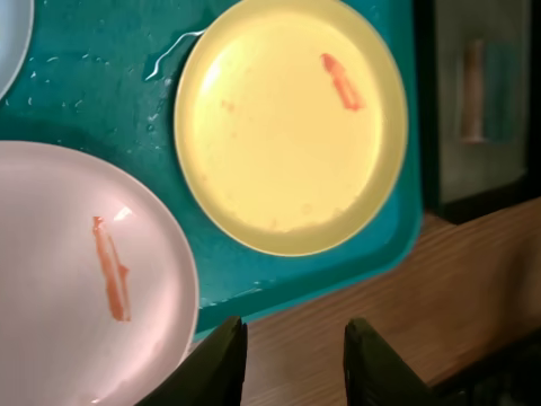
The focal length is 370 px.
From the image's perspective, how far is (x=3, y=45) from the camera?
0.196 m

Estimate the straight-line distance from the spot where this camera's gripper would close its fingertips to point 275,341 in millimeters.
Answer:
224

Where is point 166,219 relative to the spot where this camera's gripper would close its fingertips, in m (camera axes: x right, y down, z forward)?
(-0.071, -0.024, 0.140)

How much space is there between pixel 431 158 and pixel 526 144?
17.8cm

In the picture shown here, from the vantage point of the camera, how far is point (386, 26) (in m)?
0.297

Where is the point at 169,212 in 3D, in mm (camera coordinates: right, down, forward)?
(-62, 6, 233)

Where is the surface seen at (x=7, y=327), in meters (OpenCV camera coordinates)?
(-0.150, 0.071, 0.219)

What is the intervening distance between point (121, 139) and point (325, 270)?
7.34 inches

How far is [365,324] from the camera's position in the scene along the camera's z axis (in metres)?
0.085

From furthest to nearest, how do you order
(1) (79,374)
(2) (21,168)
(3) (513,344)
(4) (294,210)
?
(3) (513,344) → (4) (294,210) → (1) (79,374) → (2) (21,168)

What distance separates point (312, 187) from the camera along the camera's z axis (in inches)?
11.49

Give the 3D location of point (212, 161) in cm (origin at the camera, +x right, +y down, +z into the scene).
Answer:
(-4.0, -2.8, 25.7)

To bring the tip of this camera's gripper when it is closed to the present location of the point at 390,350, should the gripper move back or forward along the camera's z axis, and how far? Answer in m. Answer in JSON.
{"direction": "back", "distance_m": 0.023}

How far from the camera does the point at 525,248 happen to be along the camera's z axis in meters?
0.432

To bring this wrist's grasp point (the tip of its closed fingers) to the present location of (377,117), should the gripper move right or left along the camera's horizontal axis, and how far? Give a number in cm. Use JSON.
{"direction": "right", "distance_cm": 8.4}

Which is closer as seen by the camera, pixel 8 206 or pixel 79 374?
pixel 8 206

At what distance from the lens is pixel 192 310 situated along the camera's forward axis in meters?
0.243

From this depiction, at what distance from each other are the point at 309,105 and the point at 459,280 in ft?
0.865

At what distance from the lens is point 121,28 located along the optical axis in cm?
22.4

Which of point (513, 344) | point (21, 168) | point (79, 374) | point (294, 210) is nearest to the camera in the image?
point (21, 168)

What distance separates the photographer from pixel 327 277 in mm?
306

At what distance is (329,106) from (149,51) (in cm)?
13.5

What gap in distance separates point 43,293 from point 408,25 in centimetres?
32.5

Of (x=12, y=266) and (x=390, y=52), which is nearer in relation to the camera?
(x=12, y=266)

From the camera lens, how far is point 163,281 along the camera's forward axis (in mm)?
244

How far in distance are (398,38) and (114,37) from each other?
217 mm

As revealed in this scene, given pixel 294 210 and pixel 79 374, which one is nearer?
pixel 79 374
